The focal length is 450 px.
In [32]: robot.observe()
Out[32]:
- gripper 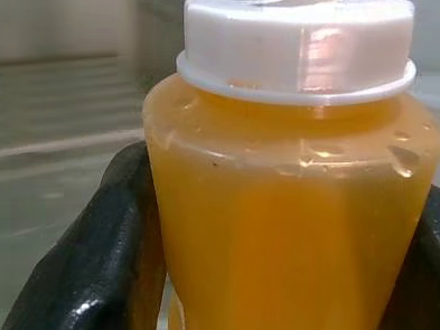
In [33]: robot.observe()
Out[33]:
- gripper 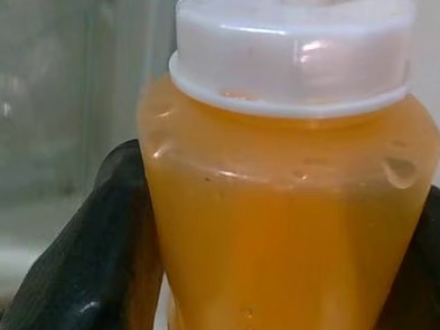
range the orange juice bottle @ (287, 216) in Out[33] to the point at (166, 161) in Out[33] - 1.8 centimeters
